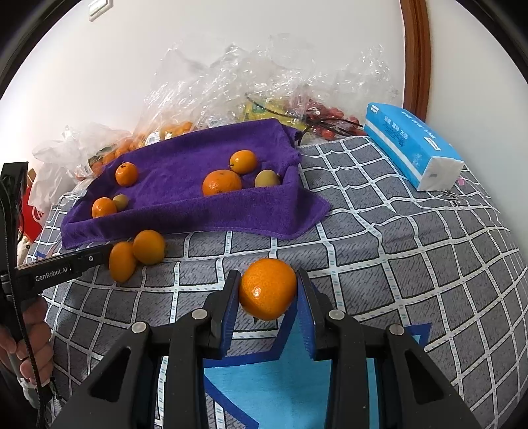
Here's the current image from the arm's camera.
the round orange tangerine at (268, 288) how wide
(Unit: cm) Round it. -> 3
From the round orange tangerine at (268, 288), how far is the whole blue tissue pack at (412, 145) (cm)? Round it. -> 23
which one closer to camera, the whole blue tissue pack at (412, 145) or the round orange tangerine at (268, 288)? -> round orange tangerine
